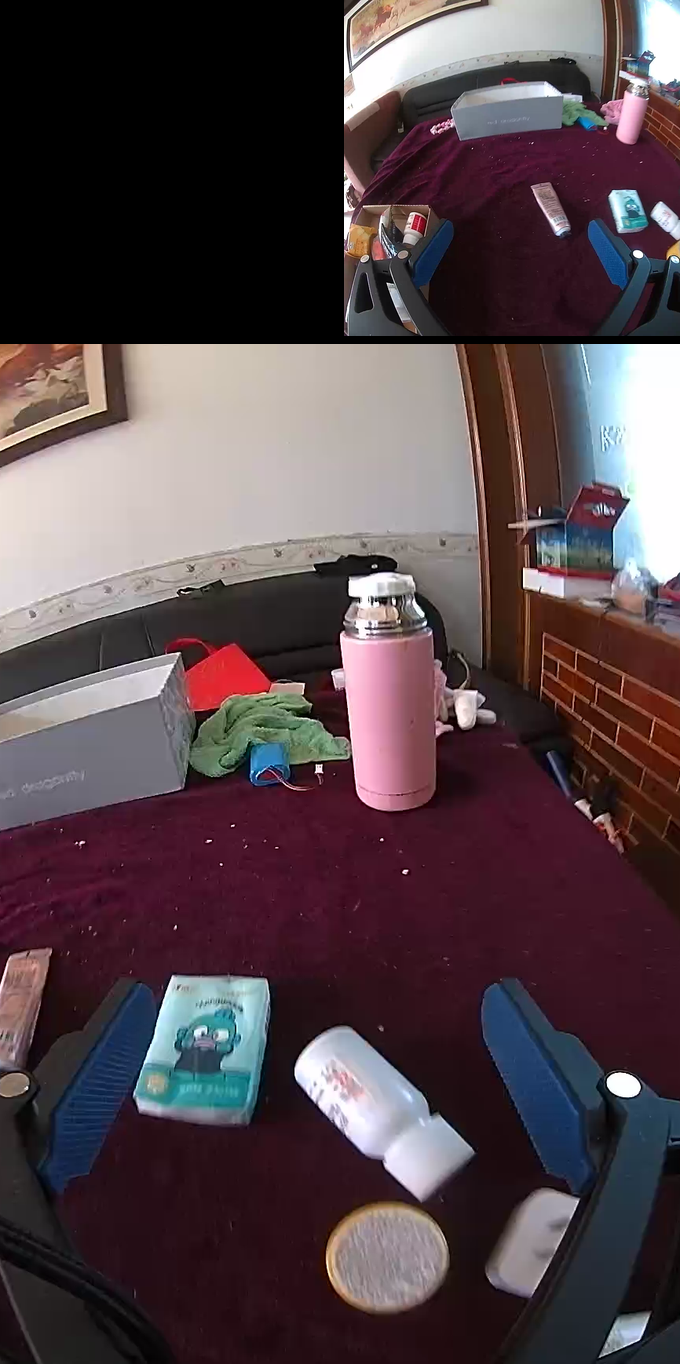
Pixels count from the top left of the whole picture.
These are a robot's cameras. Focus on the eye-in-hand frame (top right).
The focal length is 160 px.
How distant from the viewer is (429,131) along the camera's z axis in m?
0.518

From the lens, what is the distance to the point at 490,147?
384mm

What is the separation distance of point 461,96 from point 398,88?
1.538m

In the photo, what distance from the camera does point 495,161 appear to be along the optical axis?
34.1 cm

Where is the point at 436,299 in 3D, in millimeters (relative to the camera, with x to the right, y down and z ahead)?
(-105, 174, 140)

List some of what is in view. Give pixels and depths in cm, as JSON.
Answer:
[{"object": "pink tube", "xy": [549, 208], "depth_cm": 22.6}, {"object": "maroon cloth", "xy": [518, 168], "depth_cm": 31.7}, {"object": "red-labelled bottle", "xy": [415, 228], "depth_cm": 19.4}, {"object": "grey box", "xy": [508, 116], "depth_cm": 38.6}, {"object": "cardboard box", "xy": [389, 228], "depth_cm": 17.8}]

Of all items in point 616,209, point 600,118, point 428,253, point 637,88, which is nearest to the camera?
point 428,253

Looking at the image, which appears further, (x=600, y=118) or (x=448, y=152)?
(x=600, y=118)

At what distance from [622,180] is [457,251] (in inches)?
12.74

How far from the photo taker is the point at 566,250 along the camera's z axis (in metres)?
0.183

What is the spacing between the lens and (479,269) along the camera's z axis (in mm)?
176

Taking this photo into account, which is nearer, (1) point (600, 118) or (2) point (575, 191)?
(2) point (575, 191)

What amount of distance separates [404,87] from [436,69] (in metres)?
0.432

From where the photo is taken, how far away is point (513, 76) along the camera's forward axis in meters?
1.221

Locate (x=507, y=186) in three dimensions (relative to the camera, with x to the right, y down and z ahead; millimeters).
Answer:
(-8, 32, 285)

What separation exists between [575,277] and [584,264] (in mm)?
22

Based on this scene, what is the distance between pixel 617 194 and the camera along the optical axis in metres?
0.218

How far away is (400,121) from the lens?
126.0 centimetres
